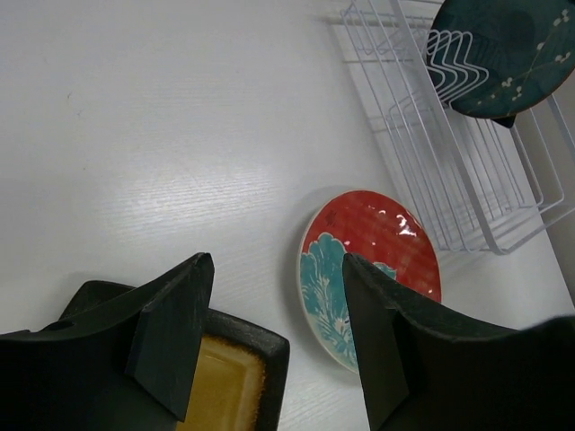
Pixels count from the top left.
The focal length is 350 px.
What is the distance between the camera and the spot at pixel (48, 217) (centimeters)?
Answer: 28.4 centimetres.
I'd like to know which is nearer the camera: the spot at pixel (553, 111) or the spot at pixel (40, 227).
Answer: The spot at pixel (40, 227).
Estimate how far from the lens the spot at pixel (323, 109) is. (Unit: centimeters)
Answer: 46.3 centimetres.
